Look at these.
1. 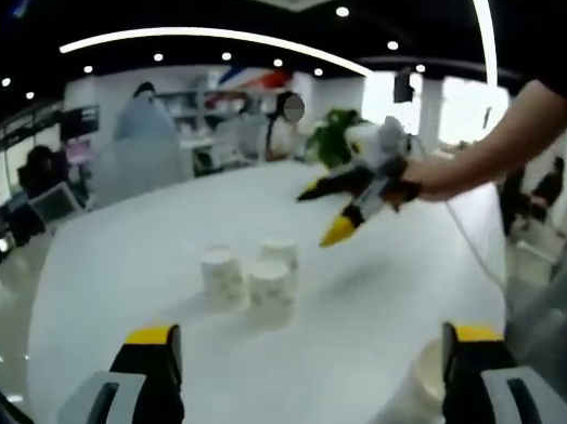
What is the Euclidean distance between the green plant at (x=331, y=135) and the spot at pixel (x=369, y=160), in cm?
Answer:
47 centimetres.
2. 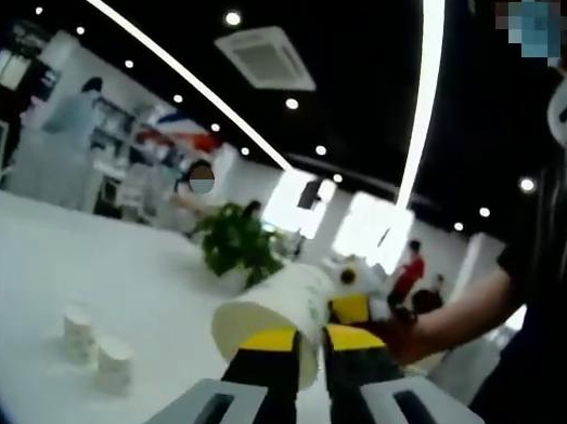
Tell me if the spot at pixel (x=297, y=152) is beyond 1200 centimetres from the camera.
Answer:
No.
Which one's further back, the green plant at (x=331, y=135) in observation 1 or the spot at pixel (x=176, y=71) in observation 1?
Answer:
The spot at pixel (x=176, y=71) in observation 1.
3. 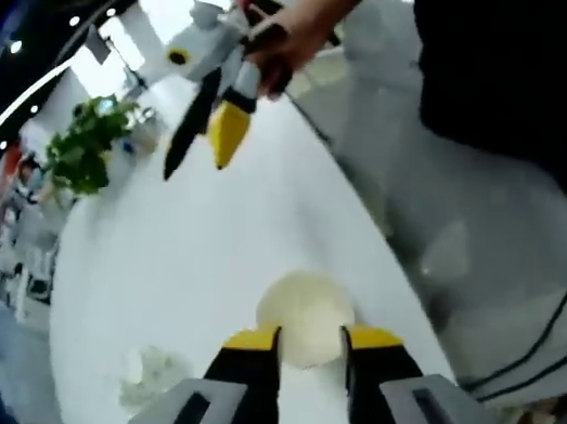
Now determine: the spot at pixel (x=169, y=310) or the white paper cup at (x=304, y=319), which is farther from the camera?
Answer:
The spot at pixel (x=169, y=310).
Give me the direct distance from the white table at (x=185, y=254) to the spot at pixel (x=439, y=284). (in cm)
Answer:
37 centimetres.
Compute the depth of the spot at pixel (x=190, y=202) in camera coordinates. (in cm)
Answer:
42 centimetres.
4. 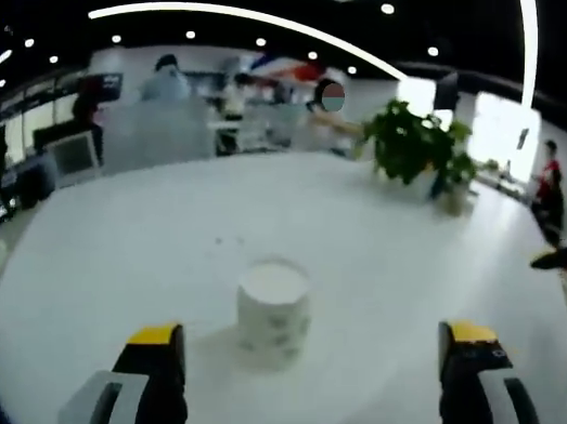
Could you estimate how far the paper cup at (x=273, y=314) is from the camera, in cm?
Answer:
15 centimetres.
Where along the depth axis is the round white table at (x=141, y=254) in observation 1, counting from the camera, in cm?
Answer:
46 centimetres.
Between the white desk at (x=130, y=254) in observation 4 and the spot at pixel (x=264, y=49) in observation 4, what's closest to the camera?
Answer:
The white desk at (x=130, y=254) in observation 4.
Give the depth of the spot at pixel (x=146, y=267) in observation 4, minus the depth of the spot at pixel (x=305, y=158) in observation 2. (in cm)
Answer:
-527 centimetres.
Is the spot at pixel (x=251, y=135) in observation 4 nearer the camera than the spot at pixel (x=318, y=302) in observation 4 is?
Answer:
No.
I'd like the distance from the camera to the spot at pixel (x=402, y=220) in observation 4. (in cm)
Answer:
48 centimetres.
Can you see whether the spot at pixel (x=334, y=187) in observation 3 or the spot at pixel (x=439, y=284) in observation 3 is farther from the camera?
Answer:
The spot at pixel (x=334, y=187) in observation 3.
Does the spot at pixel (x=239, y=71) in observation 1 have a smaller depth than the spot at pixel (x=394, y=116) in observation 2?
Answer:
No.
